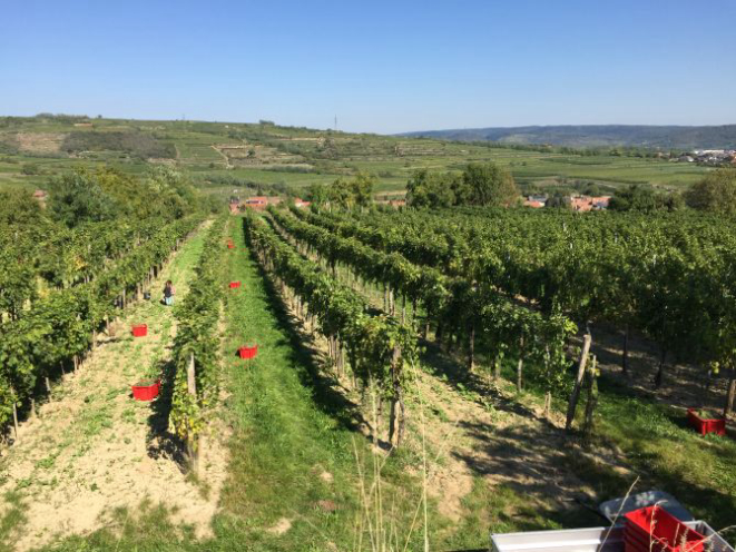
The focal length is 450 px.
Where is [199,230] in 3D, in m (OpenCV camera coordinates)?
(-20.03, -5.37, 53.53)

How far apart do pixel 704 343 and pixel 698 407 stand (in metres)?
2.12

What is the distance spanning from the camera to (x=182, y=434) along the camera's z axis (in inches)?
359

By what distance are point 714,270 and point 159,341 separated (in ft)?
62.7

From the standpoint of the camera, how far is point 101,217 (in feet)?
143

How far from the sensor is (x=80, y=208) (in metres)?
41.9

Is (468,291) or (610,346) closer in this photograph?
(468,291)

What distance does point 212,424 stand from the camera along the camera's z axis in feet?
37.1

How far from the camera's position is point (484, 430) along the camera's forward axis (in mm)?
11195

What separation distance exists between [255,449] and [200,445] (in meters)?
1.22

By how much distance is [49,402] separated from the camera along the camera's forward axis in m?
12.2

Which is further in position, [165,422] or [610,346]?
[610,346]

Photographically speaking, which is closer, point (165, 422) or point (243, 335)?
point (165, 422)

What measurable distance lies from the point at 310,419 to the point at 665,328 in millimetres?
10824

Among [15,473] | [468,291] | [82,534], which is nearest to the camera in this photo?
[82,534]

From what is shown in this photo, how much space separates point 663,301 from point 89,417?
16539 millimetres

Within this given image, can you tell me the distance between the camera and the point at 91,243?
85.2ft

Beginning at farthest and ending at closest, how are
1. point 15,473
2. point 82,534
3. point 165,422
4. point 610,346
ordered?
1. point 610,346
2. point 165,422
3. point 15,473
4. point 82,534

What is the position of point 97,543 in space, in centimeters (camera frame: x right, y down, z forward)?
(-456, 451, 757)

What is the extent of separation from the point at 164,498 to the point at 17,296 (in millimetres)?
12888

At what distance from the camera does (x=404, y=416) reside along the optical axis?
10.9 meters

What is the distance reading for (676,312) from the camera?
1332cm

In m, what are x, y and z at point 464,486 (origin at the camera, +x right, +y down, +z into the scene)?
(1.97, 4.29, 9.14)
